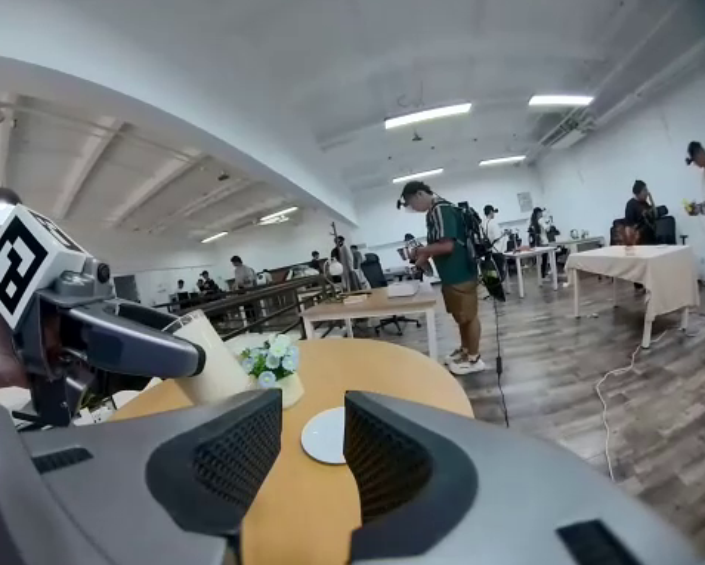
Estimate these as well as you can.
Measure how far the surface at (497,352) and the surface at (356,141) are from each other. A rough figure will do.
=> 4.2 m
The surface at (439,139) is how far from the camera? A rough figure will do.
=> 4.5 m
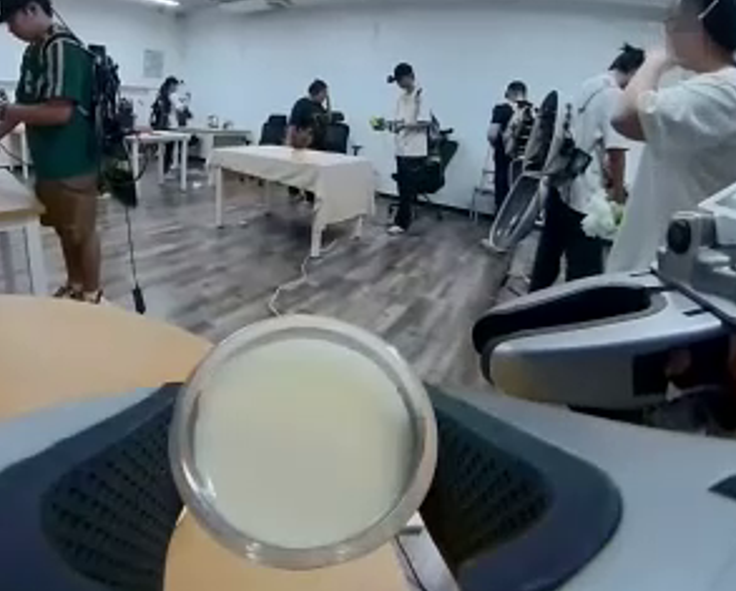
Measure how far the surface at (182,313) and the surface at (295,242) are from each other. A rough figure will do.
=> 1.5 m
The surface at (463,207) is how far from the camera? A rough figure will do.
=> 4.8 m
